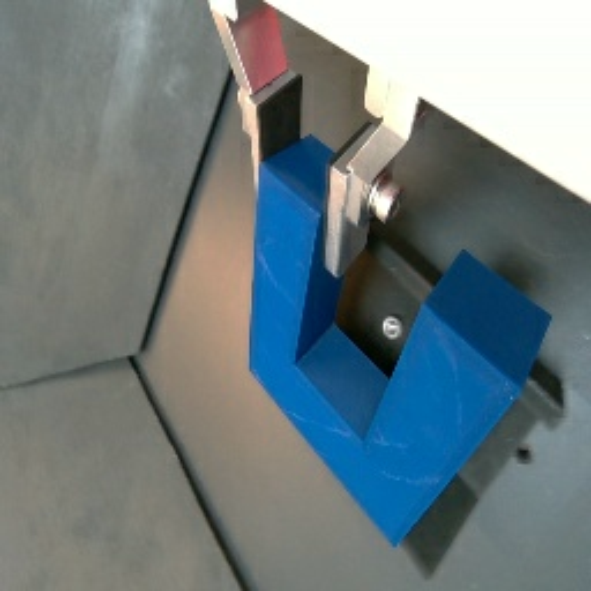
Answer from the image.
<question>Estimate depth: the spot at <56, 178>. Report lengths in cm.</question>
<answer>30.6 centimeters</answer>
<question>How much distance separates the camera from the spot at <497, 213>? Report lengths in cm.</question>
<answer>18.0 centimeters</answer>
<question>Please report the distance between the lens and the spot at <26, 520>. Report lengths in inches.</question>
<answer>12.4 inches</answer>
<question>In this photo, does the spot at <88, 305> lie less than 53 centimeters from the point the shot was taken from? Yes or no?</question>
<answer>yes</answer>
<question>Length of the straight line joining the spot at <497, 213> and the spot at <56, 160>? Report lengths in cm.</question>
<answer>32.9 centimeters</answer>
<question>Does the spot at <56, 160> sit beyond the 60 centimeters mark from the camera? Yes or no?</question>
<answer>no</answer>
